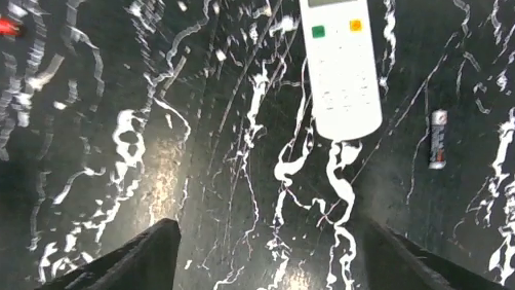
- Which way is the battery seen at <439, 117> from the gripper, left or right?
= right
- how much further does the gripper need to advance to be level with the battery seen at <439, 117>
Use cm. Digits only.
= 14.3
